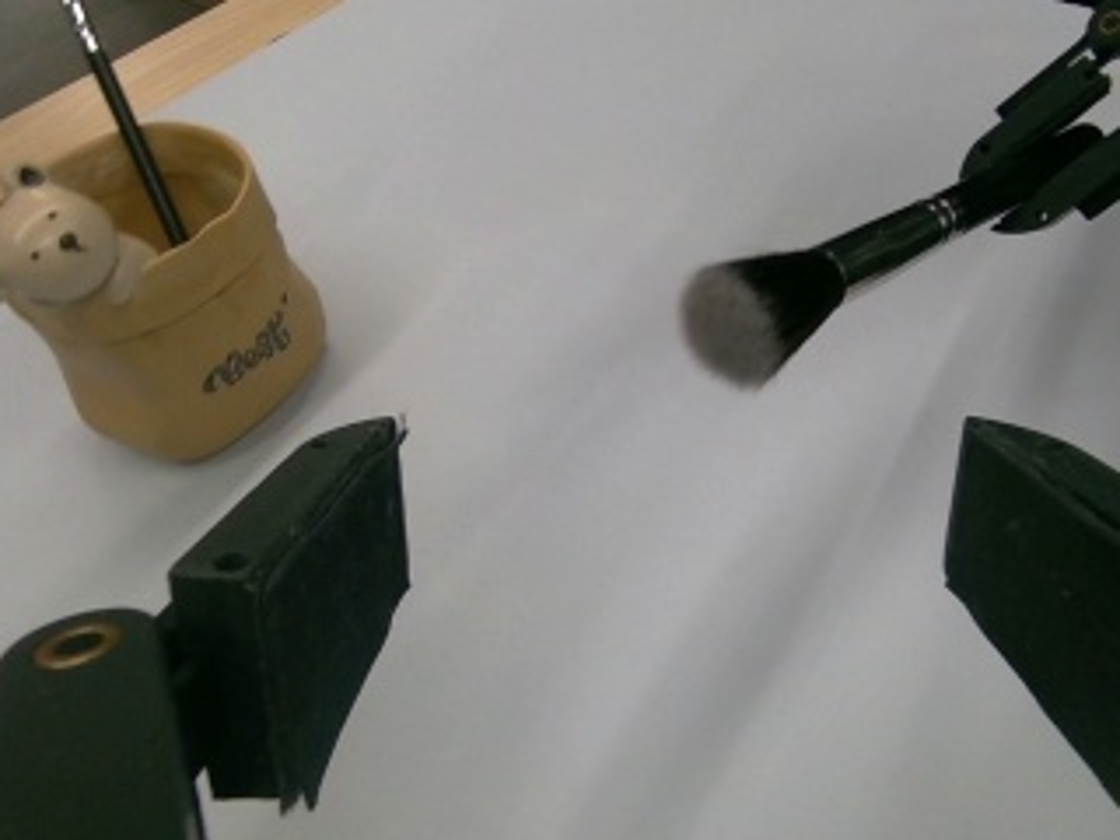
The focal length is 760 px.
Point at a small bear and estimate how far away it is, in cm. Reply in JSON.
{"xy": [50, 243], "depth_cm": 17.9}
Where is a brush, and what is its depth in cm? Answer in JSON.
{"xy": [834, 271], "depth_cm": 14.9}
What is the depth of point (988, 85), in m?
0.381
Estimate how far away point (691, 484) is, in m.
0.252
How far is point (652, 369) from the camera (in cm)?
28.0
